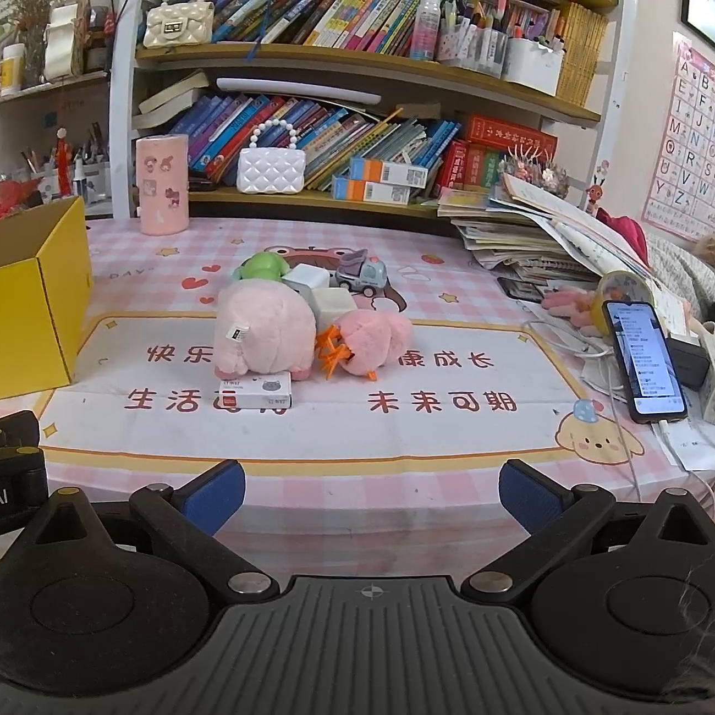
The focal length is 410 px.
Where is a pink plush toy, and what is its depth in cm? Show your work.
Location: (263, 330)
Opposite edges: (215, 328), (316, 329)
Size in the image = √((316 - 215)² + (329 - 328)²) = 101 px
Real size ≈ 7.5 cm
Distance = focal length · real size / size in the image = 410 · 7.5 / 101 = 30.4 cm
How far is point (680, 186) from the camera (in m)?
0.990
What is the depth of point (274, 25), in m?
0.539
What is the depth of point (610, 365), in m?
0.418
